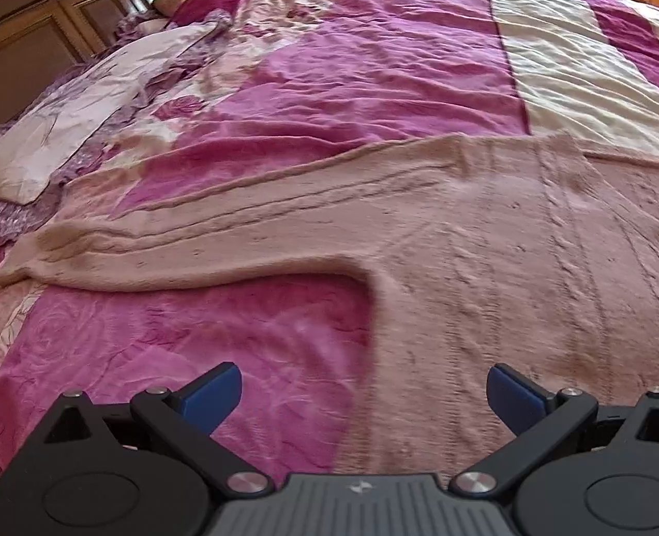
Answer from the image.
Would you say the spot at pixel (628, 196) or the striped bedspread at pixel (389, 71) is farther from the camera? striped bedspread at pixel (389, 71)
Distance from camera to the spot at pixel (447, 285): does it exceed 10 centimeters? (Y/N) Y.
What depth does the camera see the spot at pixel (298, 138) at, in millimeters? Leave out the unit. 395
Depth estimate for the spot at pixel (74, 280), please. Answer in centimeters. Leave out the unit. 28.5
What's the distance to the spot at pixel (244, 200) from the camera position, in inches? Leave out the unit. 13.2
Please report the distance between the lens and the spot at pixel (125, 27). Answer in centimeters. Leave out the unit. 91.7
